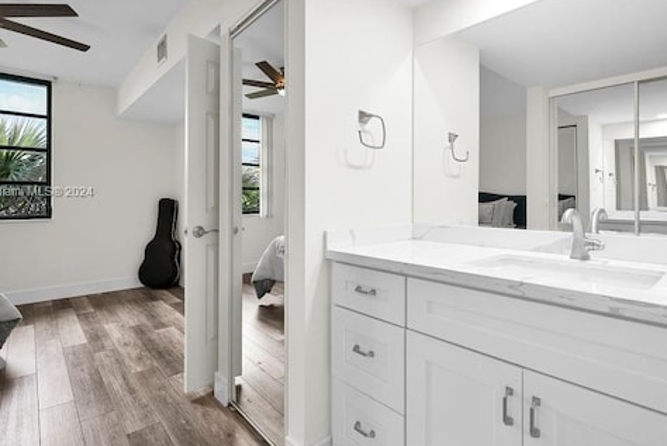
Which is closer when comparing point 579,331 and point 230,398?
point 579,331

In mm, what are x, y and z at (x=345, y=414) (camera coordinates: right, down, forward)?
(55, 740, 1523)

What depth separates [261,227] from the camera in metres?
2.27

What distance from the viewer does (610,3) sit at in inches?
48.7

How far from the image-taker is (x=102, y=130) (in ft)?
15.1

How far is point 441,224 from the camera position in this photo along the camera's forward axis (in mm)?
1855

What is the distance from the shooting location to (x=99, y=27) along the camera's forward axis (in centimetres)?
299

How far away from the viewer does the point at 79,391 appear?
2.37 metres

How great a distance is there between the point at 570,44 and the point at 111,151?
4899mm

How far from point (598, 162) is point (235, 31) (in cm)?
184

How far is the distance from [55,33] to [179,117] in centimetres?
158

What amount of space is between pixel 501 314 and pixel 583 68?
1.08m

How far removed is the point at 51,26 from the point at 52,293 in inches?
113

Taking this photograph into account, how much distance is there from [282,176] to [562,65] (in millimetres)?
1340

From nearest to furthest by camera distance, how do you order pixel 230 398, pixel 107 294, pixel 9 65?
1. pixel 230 398
2. pixel 9 65
3. pixel 107 294

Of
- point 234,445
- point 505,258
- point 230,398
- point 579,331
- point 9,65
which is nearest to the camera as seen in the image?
point 579,331

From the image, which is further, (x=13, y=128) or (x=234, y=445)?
(x=13, y=128)

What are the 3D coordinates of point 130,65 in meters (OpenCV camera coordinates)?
(-2.09, -1.64, 3.89)

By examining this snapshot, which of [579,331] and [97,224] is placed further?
[97,224]

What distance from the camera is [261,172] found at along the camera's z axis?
2308 millimetres

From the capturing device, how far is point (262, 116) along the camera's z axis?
2.00 m

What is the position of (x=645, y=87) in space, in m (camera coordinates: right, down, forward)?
(1.12, -0.49, 1.22)

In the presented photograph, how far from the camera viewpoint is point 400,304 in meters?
1.29
